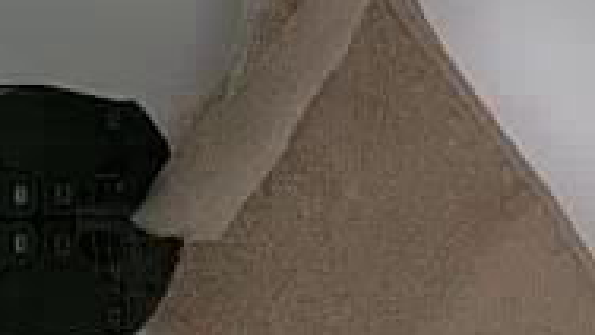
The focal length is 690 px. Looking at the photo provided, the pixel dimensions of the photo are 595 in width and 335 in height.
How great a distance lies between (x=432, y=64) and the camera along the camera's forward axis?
0.310m

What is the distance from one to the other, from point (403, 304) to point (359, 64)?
110 mm

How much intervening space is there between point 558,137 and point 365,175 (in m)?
0.111

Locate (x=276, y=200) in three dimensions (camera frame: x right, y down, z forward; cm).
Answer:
(-0.7, 1.4, 29.1)

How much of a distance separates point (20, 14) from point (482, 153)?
19.8 centimetres

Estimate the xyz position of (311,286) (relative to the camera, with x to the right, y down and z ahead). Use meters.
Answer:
(0.007, 0.052, 0.298)

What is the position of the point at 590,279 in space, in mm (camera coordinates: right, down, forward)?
(160, 61, 353)

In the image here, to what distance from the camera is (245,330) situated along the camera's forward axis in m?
0.290

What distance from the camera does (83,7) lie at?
0.251 metres

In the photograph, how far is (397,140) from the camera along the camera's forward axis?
1.009ft

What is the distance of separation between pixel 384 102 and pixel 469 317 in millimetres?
113

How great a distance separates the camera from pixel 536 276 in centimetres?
33.8

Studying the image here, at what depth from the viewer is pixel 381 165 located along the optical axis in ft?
1.004

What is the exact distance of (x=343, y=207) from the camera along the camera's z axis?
0.988 feet

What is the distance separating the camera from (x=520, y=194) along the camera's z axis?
12.99 inches

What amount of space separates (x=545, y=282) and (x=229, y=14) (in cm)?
20.6

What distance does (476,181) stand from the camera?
12.64 inches

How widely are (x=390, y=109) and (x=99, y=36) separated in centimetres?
12.2
